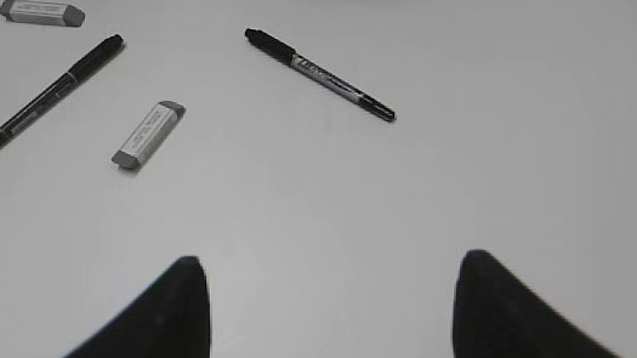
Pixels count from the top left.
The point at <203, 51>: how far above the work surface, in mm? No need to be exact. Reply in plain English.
Measured up from the work surface, the point at <203, 51> is at 0 mm.
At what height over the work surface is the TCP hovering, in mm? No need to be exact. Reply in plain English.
The tool tip's height over the work surface is 225 mm.
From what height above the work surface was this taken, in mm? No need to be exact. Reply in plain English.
The camera is 342 mm above the work surface.
